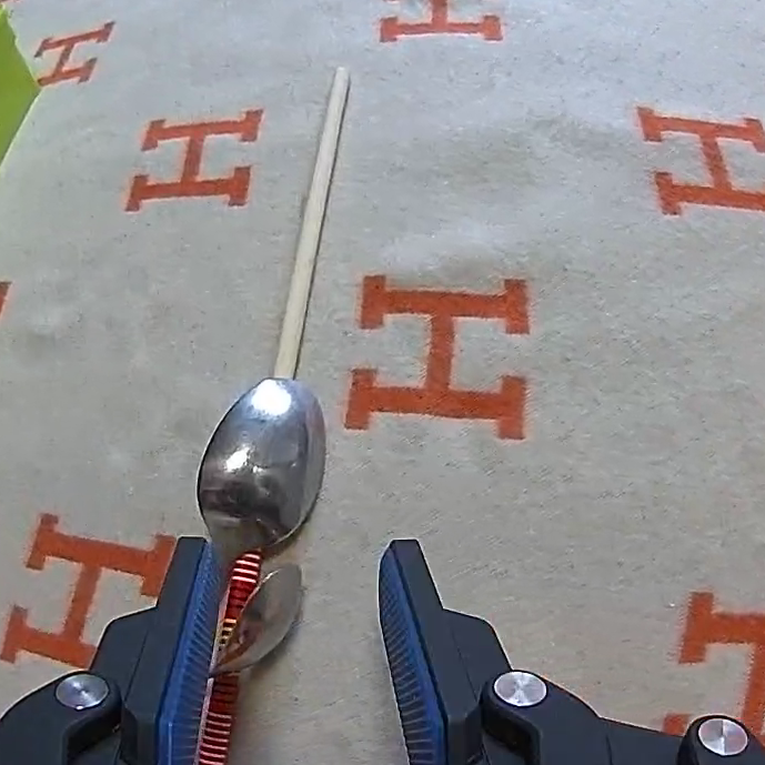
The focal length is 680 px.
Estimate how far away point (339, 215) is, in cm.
20.2
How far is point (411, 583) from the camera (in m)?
0.11
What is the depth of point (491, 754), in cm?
7.2
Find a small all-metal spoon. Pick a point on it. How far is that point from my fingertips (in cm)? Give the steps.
Where the fingertips would meet: pixel (301, 583), depth ≈ 12.9 cm
Small all-metal spoon: pixel (268, 617), depth ≈ 15.1 cm
Ahead = object depth − fingertip depth = 15.1 − 12.9 = 2.2 cm
Right of the fingertips ≈ -0.7 cm
Down from the fingertips ≈ 1.5 cm
Total distance = √(ahead² + right² + down²) = √(2.2² + (-0.7)² + 1.5²) = 2.8 cm
